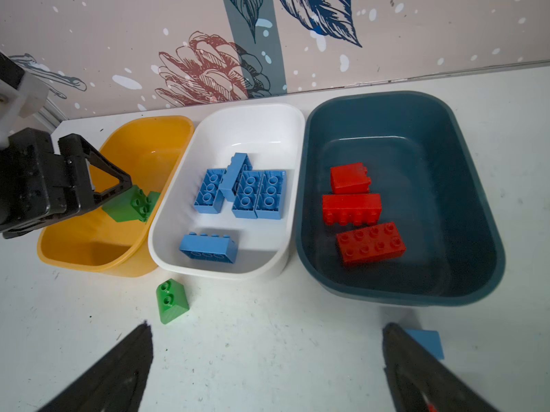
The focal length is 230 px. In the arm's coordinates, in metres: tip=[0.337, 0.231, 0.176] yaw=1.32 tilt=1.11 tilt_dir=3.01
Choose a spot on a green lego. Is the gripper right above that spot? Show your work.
Green lego: at (171, 295)
Going straight down, the gripper lands at: (306, 360)
Offset right in the picture ~ -0.141 m
Offset up in the picture ~ 0.059 m
Picture right, in the arm's axes = (cos(yaw), sin(yaw)) = (cos(1.32), sin(1.32)) = (0.248, 0.969)
Picture up, in the arm's axes = (-sin(yaw), cos(yaw)) = (-0.969, 0.248)
Move = offset right * picture right + offset up * picture up = -0.141 * (0.248, 0.969) + 0.059 * (-0.969, 0.248) = (-0.092, -0.122) m
New position = tip + move = (0.337, 0.231) + (-0.092, -0.122) = (0.245, 0.109) m
Length of the move = sqrt((-0.092)**2 + (-0.122)**2) = 0.153 m
Lined up (within 0.02 m)? 0.153 >= 0.02, so no
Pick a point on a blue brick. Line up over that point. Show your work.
Blue brick: at (212, 248)
Going straight down, the gripper lands at: (306, 360)
Offset right in the picture ~ -0.095 m
Offset up in the picture ~ 0.104 m
Picture right, in the arm's axes = (cos(yaw), sin(yaw)) = (cos(1.32), sin(1.32)) = (0.248, 0.969)
Picture up, in the arm's axes = (-sin(yaw), cos(yaw)) = (-0.969, 0.248)
Move = offset right * picture right + offset up * picture up = -0.095 * (0.248, 0.969) + 0.104 * (-0.969, 0.248) = (-0.124, -0.066) m
New position = tip + move = (0.337, 0.231) + (-0.124, -0.066) = (0.213, 0.165) m
Length of the move = sqrt((-0.124)**2 + (-0.066)**2) = 0.140 m
Already lined up (within 0.02 m)? 0.140 >= 0.02, so no
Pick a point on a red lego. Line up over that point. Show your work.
Red lego: at (375, 243)
Going straight down, the gripper lands at: (306, 360)
Offset right in the picture ~ 0.084 m
Offset up in the picture ~ 0.094 m
Picture right, in the arm's axes = (cos(yaw), sin(yaw)) = (cos(1.32), sin(1.32)) = (0.248, 0.969)
Picture up, in the arm's axes = (-sin(yaw), cos(yaw)) = (-0.969, 0.248)
Move = offset right * picture right + offset up * picture up = 0.084 * (0.248, 0.969) + 0.094 * (-0.969, 0.248) = (-0.070, 0.105) m
New position = tip + move = (0.337, 0.231) + (-0.070, 0.105) = (0.267, 0.336) m
Length of the move = sqrt((-0.070)**2 + 0.105**2) = 0.126 m
Already lined up (within 0.02 m)? 0.126 >= 0.02, so no
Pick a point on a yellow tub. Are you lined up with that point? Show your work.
Yellow tub: at (91, 243)
Going straight down, the gripper lands at: (306, 360)
Offset right in the picture ~ -0.310 m
Offset up in the picture ~ 0.146 m
Picture right, in the arm's axes = (cos(yaw), sin(yaw)) = (cos(1.32), sin(1.32)) = (0.248, 0.969)
Picture up, in the arm's axes = (-sin(yaw), cos(yaw)) = (-0.969, 0.248)
Move = offset right * picture right + offset up * picture up = -0.310 * (0.248, 0.969) + 0.146 * (-0.969, 0.248) = (-0.218, -0.264) m
New position = tip + move = (0.337, 0.231) + (-0.218, -0.264) = (0.119, -0.033) m
Length of the move = sqrt((-0.218)**2 + (-0.264)**2) = 0.342 m
Lined up (within 0.02 m)? 0.342 >= 0.02, so no
